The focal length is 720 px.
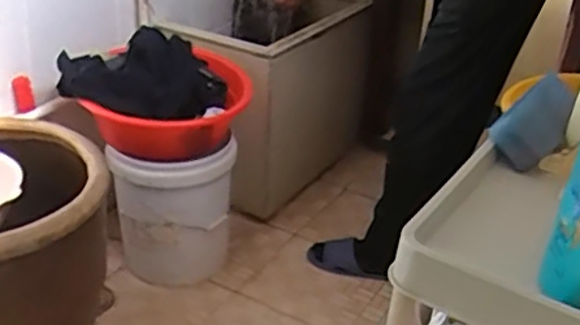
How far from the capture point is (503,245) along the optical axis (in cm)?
66.6

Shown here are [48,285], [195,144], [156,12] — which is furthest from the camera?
[156,12]

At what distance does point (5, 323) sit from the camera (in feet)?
4.165

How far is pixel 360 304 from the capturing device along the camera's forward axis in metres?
1.629

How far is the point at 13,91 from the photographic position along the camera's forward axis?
1742 mm

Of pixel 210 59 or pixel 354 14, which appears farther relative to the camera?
pixel 354 14

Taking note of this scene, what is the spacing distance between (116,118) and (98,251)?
1.161 feet

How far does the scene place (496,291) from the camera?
47.4cm

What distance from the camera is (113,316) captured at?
185.9 centimetres

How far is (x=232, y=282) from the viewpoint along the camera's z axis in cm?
176.1

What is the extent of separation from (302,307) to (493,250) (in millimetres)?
1061

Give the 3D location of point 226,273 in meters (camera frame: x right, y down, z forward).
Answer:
(-0.154, 0.271, 1.774)

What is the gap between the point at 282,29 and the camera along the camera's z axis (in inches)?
87.30

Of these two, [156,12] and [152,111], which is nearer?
[152,111]

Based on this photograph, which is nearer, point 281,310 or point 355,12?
point 281,310

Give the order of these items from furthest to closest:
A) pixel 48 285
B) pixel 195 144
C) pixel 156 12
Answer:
pixel 156 12 > pixel 195 144 > pixel 48 285

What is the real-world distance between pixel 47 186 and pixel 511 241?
980 millimetres

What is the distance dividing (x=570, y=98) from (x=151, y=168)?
48.06 inches

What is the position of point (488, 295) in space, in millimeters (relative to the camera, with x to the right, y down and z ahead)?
(130, 87, 476)

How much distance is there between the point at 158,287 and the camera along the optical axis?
188.1 cm

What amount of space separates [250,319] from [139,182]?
1.360 feet

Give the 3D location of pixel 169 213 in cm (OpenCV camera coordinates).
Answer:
(-28.9, 12.3, 173.7)

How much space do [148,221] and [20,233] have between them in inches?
24.66
